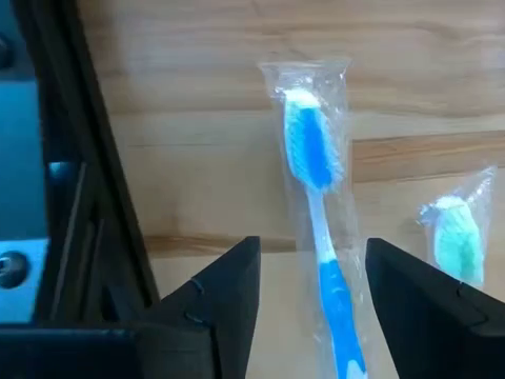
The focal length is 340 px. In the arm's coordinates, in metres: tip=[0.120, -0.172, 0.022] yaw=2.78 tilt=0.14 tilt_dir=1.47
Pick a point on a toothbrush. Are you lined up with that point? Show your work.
Toothbrush: at (312, 157)
Where the gripper would land: (305, 214)
Gap right in the picture ≈ 0.001 m
Gap up in the picture ≈ 0.025 m
Picture right, in the arm's axes = (cos(yaw), sin(yaw)) = (cos(2.78), sin(2.78)) = (-0.935, 0.354)
Picture up, in the arm's axes = (-sin(yaw), cos(yaw)) = (-0.354, -0.935)
Move = gap right × picture right + gap up × picture up = 0.001 × (-0.935, 0.354) + 0.025 × (-0.354, -0.935) = (-0.010, -0.023) m
Target = tip + move = (0.120, -0.172) + (-0.010, -0.023) = (0.110, -0.195) m
Length of the move = √((-0.010)² + (-0.023)²) = 0.025 m
Lined up (within 0.02 m)? 0.025 ≥ 0.02, so no
